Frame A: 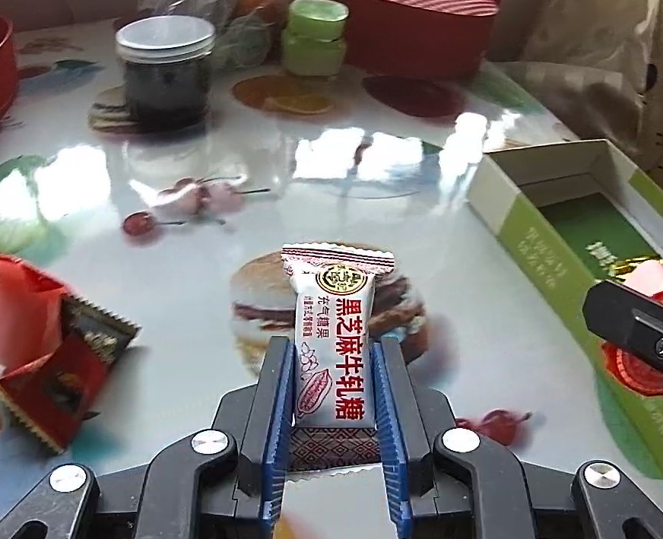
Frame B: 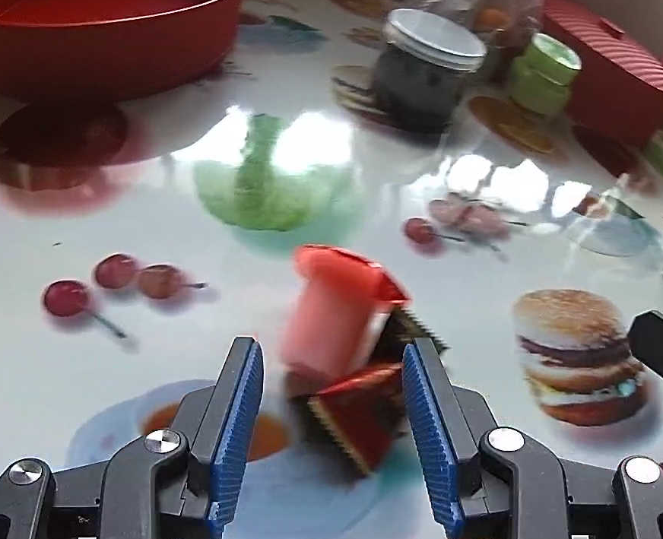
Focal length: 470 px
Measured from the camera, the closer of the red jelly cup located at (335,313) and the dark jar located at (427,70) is the red jelly cup.
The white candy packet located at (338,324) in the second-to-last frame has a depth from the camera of 12 centimeters.
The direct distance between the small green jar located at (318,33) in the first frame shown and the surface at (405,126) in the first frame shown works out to 10 centimeters.
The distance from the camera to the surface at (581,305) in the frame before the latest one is 22 centimeters.
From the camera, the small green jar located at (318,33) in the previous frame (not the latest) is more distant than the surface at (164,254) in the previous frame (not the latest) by 11 centimeters.
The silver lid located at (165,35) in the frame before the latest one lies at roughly 28 centimeters from the camera.
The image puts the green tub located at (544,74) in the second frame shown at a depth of 34 centimeters.
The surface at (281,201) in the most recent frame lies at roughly 23 centimeters from the camera.
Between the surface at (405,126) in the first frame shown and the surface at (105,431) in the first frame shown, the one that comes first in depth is the surface at (105,431) in the first frame shown.
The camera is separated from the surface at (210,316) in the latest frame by 18 centimeters.
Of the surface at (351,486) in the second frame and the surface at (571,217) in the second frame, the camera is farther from the surface at (571,217) in the second frame.
